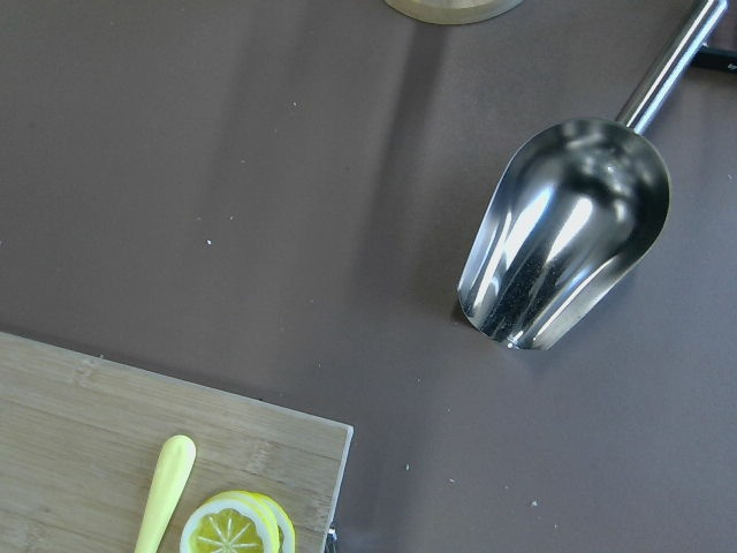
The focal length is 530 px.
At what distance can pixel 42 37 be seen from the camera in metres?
0.43

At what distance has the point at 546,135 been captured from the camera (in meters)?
0.32

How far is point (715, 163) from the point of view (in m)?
0.35

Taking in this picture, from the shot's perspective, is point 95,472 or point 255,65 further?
point 255,65

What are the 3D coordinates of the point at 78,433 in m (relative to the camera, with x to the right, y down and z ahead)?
(-0.194, 0.106, 0.355)

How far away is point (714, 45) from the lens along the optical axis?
355mm

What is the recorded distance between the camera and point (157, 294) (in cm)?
38.1

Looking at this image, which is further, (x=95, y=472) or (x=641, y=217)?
(x=95, y=472)

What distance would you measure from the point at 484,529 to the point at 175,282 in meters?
0.27

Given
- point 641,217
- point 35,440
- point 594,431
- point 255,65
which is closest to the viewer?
point 641,217

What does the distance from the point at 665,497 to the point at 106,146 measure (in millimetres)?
454

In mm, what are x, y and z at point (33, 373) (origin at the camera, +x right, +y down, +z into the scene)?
(-231, 68, 365)

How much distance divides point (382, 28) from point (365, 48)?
21 mm

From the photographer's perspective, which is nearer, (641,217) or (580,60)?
(641,217)

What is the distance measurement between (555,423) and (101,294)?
326 millimetres

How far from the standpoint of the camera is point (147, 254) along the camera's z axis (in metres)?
0.39

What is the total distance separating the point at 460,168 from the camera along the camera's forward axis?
372mm

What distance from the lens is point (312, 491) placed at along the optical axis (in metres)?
0.33

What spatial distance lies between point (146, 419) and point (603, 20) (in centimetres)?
42.0

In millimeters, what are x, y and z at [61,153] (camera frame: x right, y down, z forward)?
(-237, -93, 408)

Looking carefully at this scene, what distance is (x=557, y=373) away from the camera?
34.3 centimetres

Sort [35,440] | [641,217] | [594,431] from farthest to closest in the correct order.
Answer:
[35,440], [594,431], [641,217]

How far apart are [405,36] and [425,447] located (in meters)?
0.29
